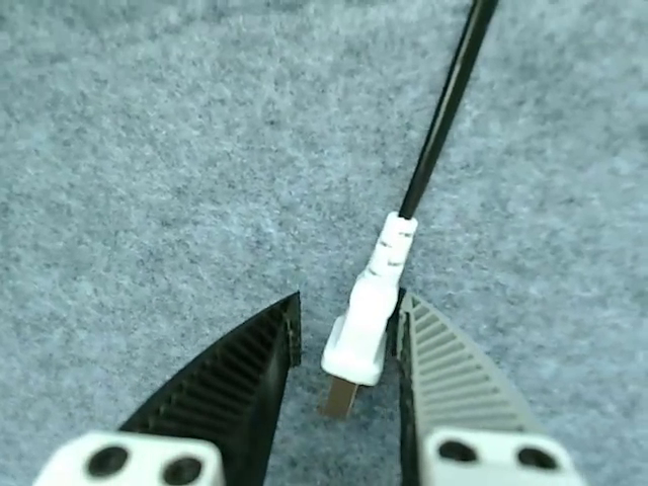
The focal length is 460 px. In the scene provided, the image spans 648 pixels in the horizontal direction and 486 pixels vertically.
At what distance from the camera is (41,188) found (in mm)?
168

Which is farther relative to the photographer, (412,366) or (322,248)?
(322,248)

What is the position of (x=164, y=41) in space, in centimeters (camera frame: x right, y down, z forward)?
(-5.0, -6.5, 14.6)

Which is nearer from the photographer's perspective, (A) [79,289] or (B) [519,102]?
(B) [519,102]

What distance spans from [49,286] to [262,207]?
0.308 ft

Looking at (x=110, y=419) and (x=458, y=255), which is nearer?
(x=458, y=255)

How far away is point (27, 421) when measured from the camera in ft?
0.665

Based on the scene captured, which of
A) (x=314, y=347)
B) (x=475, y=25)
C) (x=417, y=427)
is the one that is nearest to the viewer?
(x=417, y=427)

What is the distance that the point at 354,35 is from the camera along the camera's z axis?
137 millimetres

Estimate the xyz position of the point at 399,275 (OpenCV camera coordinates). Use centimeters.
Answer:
(2.4, 0.9, 14.2)

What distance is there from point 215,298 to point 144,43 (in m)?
0.089

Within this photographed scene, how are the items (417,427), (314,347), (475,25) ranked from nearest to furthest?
(417,427), (475,25), (314,347)

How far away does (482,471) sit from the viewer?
7.0 centimetres

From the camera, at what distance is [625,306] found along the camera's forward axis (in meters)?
0.147

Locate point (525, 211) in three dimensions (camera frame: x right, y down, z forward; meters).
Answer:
(0.064, -0.011, 0.144)

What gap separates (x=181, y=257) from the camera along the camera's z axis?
16.7cm

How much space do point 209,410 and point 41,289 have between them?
127mm

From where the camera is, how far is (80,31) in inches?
5.90

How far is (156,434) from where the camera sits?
8.2cm

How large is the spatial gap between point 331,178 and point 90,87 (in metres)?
0.087

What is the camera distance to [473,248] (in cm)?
15.0

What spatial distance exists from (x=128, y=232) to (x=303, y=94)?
0.081 m

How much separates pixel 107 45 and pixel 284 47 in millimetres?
59
